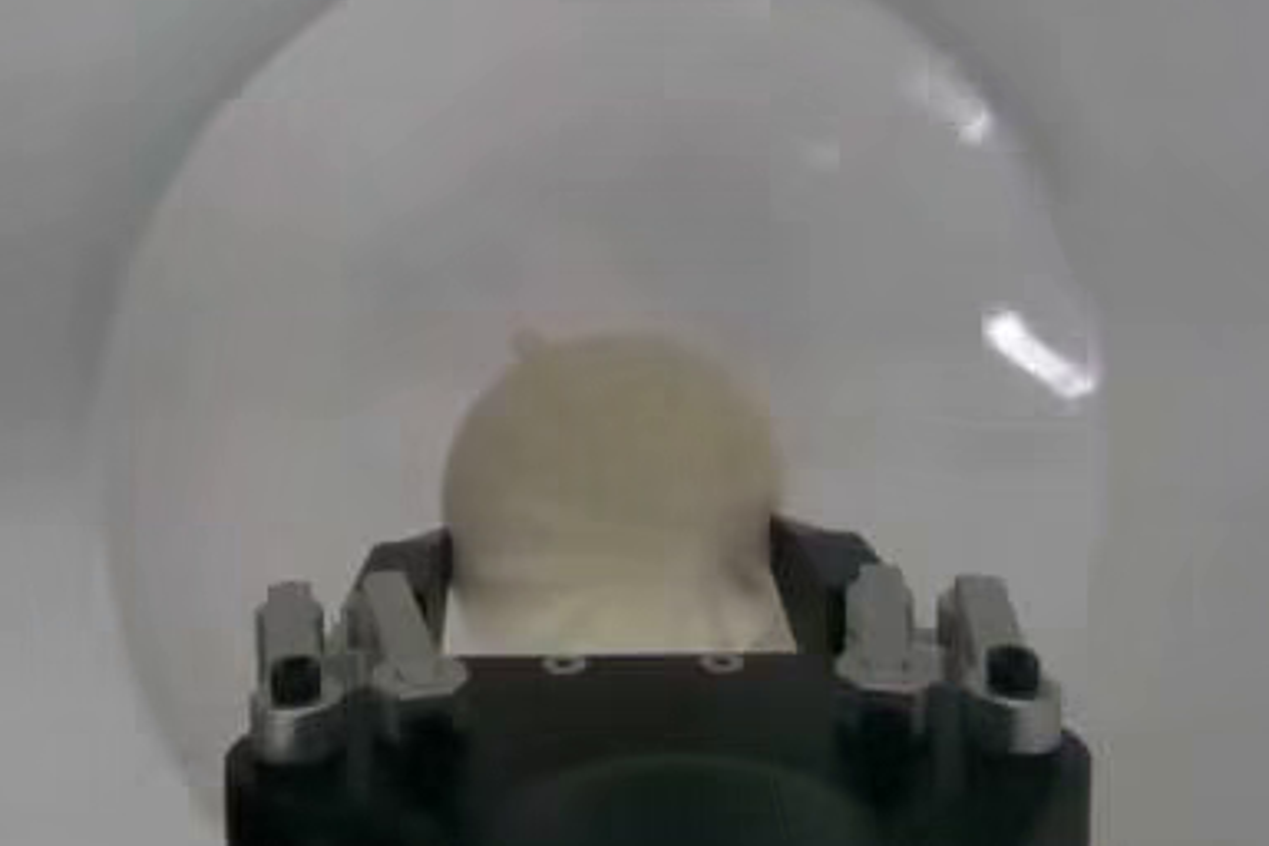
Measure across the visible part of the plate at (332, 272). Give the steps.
Physical size ≈ 31.1 cm
Opposite edges: (101, 394), (1085, 304)
Size in pixels = √((1085 - 101)² + (394 - 304)²) = 988 px
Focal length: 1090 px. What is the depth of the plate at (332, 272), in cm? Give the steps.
Distance from the camera = focal length × physical size / size in pixels = 1090 × 31.1 / 988 = 34.3 cm
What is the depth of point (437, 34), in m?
0.315
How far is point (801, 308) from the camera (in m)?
0.355
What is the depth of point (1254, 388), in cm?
40.3
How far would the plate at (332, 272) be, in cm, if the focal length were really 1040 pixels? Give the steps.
Distance from the camera = focal length × physical size / size in pixels = 1040 × 31.1 / 988 = 32.7 cm
